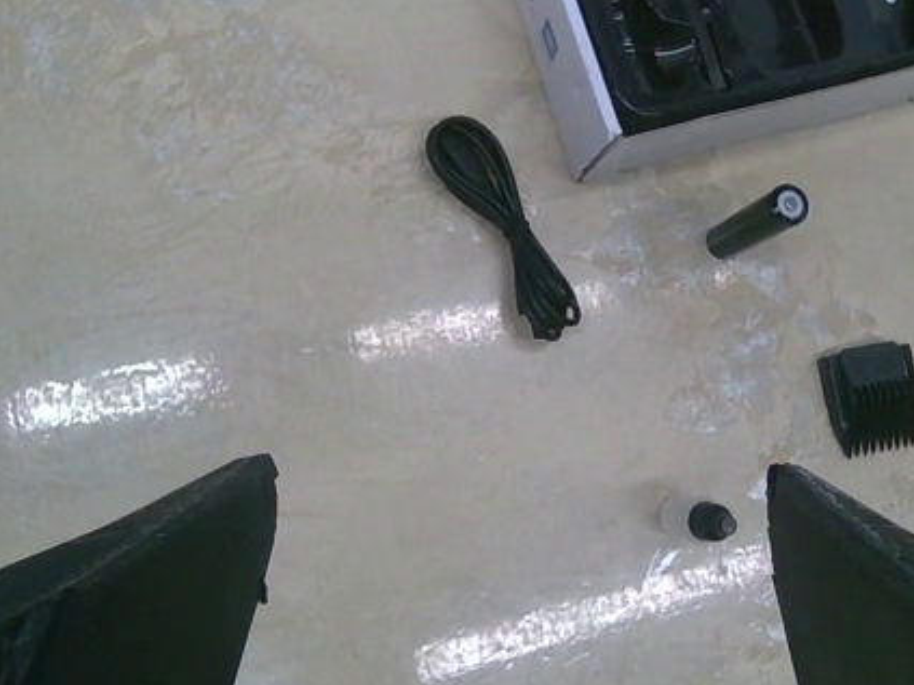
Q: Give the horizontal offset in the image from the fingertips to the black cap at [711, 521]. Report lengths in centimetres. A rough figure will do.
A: It's 7 centimetres to the right.
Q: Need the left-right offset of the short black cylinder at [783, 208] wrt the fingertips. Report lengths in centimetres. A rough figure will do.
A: 10 centimetres to the right, more or less.
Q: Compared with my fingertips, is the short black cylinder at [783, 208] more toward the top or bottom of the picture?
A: The short black cylinder at [783, 208] is closer to the top edge than the fingertips.
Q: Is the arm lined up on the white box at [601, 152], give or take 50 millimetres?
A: no
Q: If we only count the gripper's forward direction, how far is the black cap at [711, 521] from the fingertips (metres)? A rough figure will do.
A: 0.10 metres or so.
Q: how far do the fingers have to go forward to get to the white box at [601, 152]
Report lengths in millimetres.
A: About 218 millimetres.
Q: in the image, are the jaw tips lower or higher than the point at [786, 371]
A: The jaw tips are lower in the image.
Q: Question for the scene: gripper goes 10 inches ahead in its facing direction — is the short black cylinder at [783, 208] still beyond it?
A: no
